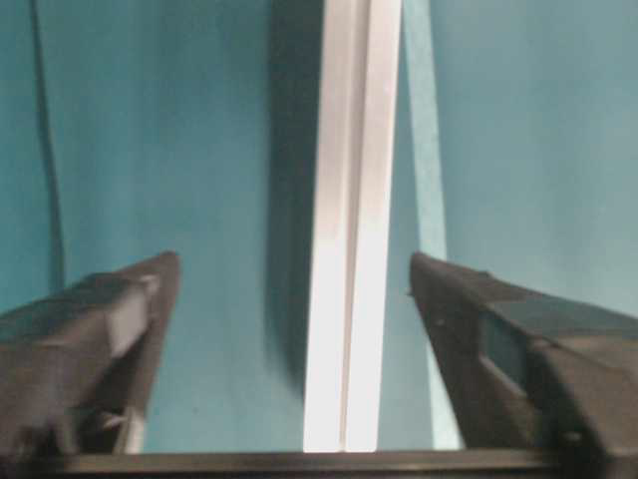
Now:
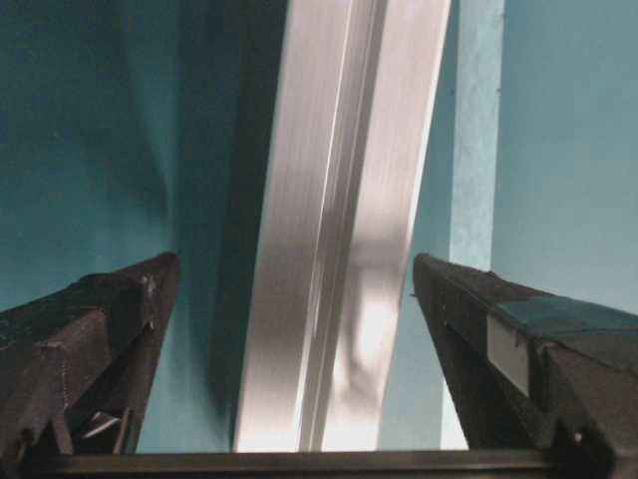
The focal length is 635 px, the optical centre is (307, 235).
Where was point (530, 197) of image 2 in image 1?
[467, 236]
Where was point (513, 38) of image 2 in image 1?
[447, 147]
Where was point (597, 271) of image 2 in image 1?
[513, 277]
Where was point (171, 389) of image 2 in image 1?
[265, 367]
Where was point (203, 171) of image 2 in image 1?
[277, 236]
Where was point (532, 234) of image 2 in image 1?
[471, 257]
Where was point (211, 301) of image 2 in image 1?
[286, 312]
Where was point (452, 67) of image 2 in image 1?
[413, 166]
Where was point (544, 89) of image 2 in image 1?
[468, 173]
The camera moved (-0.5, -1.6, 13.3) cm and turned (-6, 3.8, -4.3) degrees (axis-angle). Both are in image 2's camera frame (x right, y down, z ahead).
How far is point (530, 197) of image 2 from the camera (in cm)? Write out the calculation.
Same point in image 1: (467, 236)
Lens distortion: small
Corrected for the turn = (467, 236) rotated by (6, -3.8, 4.3) degrees = (425, 180)
Shift in x = 425 − 530 = -105 px
Pixels from centre = 425 − 307 = 118 px
Depth = (focal length × move right − pixels from centre × move ahead) ÷ shift = (635 × (-0.5) − 118 × 13.3) ÷ (-105) = (-317.5 − 1569.4) ÷ (-105) = -1886.9 ÷ (-105) = 18.0 cm
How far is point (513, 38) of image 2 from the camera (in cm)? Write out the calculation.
Same point in image 1: (447, 147)
Lens distortion: small
Corrected for the turn = (447, 147) rotated by (6, -3.8, 4.3) degrees = (414, 89)
Shift in x = 414 − 513 = -99 px
Pixels from centre = 414 − 307 = 107 px
Depth = (focal length × move right − pixels from centre × move ahead) ÷ shift = (635 × (-0.5) − 107 × 13.3) ÷ (-99) = (-317.5 − 1423.1) ÷ (-99) = -1740.6 ÷ (-99) = 17.6 cm
